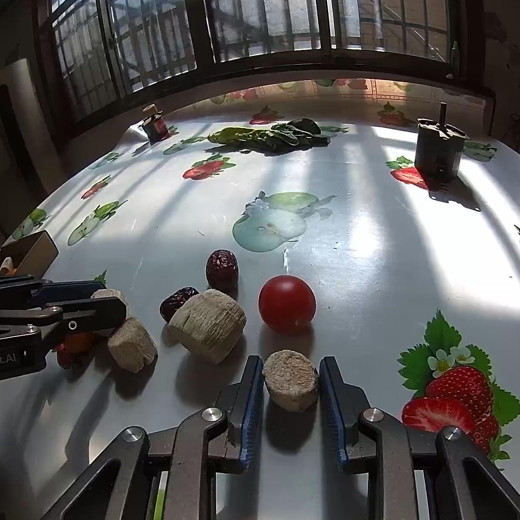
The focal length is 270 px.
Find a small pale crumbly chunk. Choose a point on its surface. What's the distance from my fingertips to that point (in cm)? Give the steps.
Where the fingertips would meet: pixel (290, 367), depth ~ 12.9 cm
Small pale crumbly chunk: pixel (291, 386), depth ~ 10.3 cm
Forward = object depth - fingertip depth = 10.3 - 12.9 = -2.6 cm
Right of the fingertips ~ 0.0 cm
Down from the fingertips ~ 0.1 cm
Total distance = sqrt(forward**2 + right**2 + down**2) = sqrt((-2.6)**2 + 0.0**2 + 0.1**2) = 2.6 cm
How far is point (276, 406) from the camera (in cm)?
12.1
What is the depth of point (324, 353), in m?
0.136
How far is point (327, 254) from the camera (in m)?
0.184
